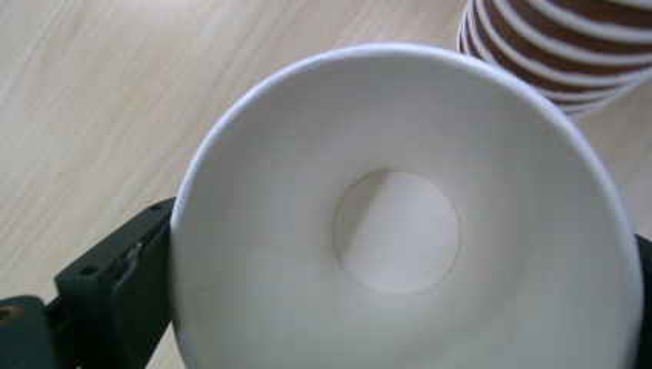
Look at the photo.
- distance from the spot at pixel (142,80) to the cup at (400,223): 7.3 inches
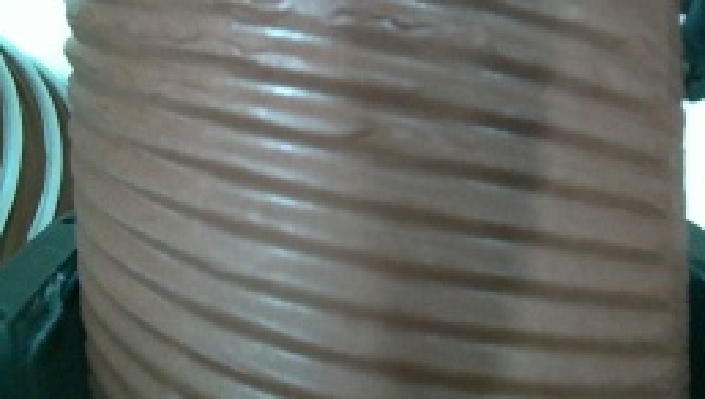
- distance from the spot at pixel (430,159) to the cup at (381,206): 0.2 inches
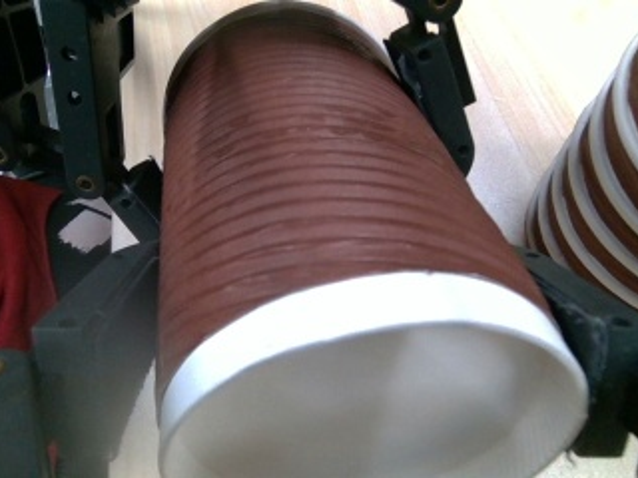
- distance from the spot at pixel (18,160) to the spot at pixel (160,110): 5.3 inches
